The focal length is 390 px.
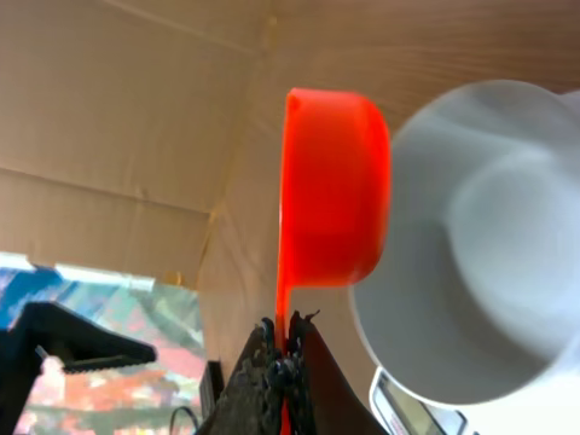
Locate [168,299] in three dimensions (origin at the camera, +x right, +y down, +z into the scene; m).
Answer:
(-0.318, 0.213, 1.013)

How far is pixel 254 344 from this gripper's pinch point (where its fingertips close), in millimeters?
11

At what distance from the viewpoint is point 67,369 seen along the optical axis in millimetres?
264

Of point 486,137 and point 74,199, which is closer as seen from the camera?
point 486,137

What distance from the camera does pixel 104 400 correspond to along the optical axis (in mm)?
1065

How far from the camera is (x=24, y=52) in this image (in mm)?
723

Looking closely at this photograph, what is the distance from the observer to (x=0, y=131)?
2.500 feet

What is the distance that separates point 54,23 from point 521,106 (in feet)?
2.796

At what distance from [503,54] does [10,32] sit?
33.00 inches

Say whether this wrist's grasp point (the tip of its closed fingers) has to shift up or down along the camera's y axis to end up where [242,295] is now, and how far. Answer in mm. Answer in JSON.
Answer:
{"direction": "down", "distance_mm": 91}

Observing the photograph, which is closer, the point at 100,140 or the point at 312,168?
the point at 312,168

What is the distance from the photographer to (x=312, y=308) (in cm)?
40.5

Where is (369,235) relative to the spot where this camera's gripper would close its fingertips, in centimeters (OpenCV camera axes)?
(2.3, -3.0, 0.0)

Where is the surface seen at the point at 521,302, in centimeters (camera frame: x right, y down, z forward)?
(9.6, 3.5, 16.6)

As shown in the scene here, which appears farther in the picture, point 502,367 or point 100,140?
point 100,140

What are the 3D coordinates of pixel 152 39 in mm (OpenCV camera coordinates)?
(-278, -361, 776)

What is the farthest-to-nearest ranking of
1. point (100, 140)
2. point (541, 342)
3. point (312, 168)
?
point (100, 140), point (541, 342), point (312, 168)

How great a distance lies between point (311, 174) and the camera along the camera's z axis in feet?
0.303

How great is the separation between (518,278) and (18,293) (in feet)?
3.445

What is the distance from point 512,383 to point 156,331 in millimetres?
1030

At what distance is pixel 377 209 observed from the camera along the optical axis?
3.72 inches

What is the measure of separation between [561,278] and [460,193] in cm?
6.0

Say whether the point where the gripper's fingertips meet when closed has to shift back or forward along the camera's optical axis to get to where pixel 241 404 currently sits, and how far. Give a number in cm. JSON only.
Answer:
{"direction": "back", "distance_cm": 3.1}

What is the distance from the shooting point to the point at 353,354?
32.6 cm

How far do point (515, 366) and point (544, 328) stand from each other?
0.062 feet

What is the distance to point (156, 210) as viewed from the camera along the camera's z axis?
91.8cm

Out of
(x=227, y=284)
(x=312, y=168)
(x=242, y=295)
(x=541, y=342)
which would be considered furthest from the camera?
(x=227, y=284)
